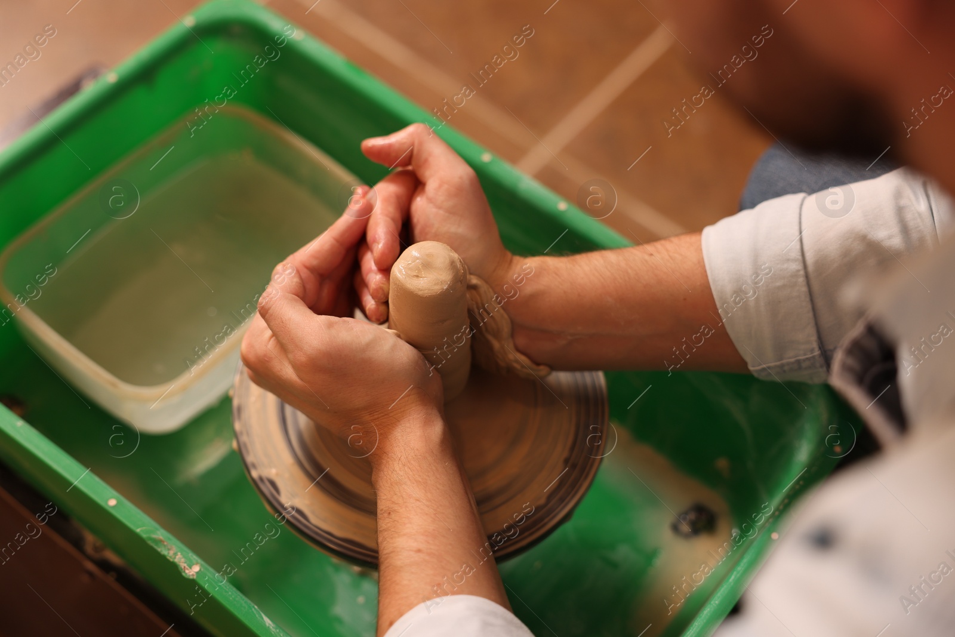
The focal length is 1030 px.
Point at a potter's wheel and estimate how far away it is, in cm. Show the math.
Pixel: (481, 411)
Endpoints: (246, 465), (604, 388)
Span in the image = √((604 − 246)² + (465 − 388)²) = 366 px
Real span ≈ 25.7 cm
Depth = focal length × real span / span in the image = 1030 × 25.7 / 366 = 72.3 cm
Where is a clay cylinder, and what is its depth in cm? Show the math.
Pixel: (434, 310)
Endpoints: (418, 243), (455, 396)
Span in the image = √((455 − 418)² + (396 − 243)²) = 157 px
Real span ≈ 9.5 cm
Depth = focal length × real span / span in the image = 1030 × 9.5 / 157 = 62.3 cm
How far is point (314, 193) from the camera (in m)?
0.97
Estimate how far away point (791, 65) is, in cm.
40.8
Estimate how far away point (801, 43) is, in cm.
40.3
